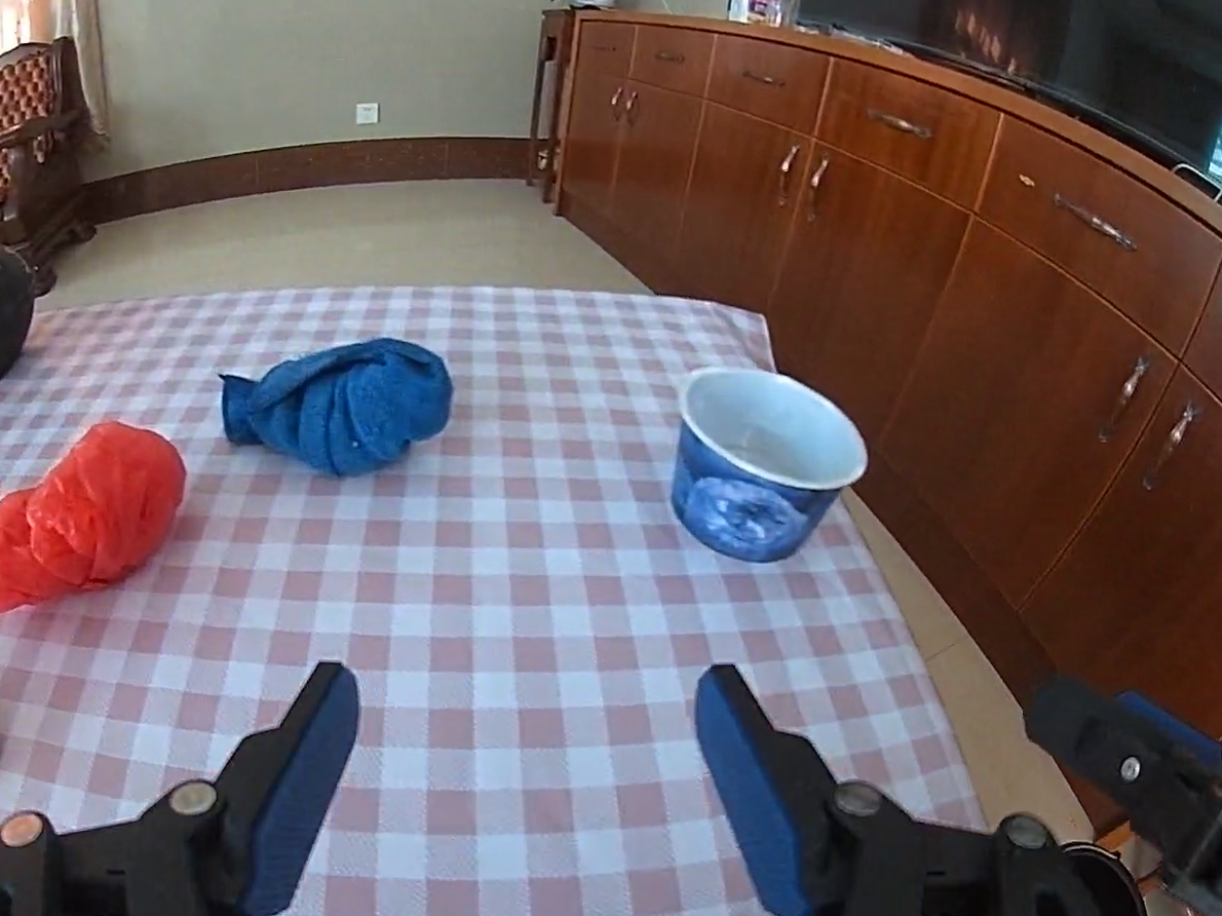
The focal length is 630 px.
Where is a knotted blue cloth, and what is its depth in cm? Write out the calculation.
Location: (341, 409)
Endpoints: (324, 350), (355, 475)
Size in pixels = sqrt((355 - 324)^2 + (475 - 350)^2) = 129 px
True size ≈ 5.6 cm
Depth = focal length * true size / size in pixels = 630 * 5.6 / 129 = 27.3 cm
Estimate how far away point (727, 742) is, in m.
0.096
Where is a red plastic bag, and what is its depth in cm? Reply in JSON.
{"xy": [102, 510], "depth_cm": 18.8}
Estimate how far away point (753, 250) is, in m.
1.167
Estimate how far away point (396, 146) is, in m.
2.188
